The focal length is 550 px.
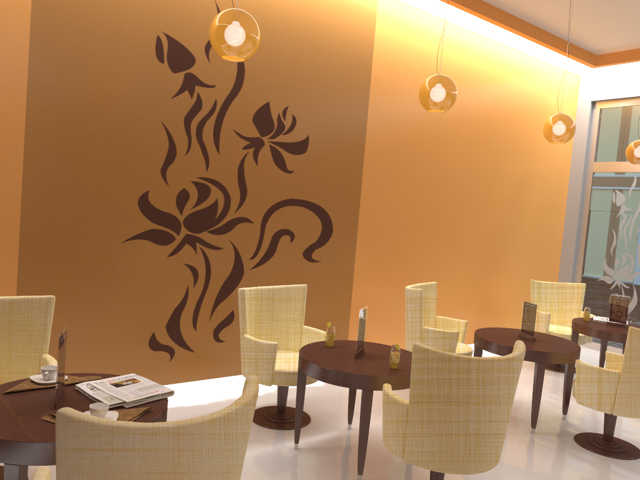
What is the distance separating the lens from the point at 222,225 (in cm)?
477

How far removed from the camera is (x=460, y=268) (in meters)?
6.79

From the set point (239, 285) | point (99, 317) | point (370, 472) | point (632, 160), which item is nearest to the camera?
point (370, 472)

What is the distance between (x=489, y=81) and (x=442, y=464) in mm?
5176

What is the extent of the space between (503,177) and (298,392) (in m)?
4.58

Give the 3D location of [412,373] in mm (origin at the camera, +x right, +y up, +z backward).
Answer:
(483, -695, -2886)

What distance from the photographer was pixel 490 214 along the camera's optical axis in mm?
7052

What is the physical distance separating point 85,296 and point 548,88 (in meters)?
6.44

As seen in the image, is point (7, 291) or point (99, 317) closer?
point (7, 291)

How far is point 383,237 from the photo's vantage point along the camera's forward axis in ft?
19.5

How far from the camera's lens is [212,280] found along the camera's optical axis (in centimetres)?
477

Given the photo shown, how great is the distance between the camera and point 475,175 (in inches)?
268

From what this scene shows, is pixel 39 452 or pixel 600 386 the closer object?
pixel 39 452

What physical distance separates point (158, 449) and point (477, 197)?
5.85 m

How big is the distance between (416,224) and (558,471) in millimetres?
3053

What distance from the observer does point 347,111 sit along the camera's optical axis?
5.48m

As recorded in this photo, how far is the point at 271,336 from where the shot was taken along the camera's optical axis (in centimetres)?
460

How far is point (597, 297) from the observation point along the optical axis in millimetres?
7820

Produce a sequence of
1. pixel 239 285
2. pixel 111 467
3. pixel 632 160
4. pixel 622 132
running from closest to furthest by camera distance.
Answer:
1. pixel 111 467
2. pixel 239 285
3. pixel 632 160
4. pixel 622 132

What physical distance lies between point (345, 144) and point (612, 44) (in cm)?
396

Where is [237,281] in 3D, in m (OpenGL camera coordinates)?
(-0.73, -0.37, -4.91)

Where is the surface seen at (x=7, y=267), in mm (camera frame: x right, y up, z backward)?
(-2147, -191, -3812)

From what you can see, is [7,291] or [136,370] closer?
[7,291]
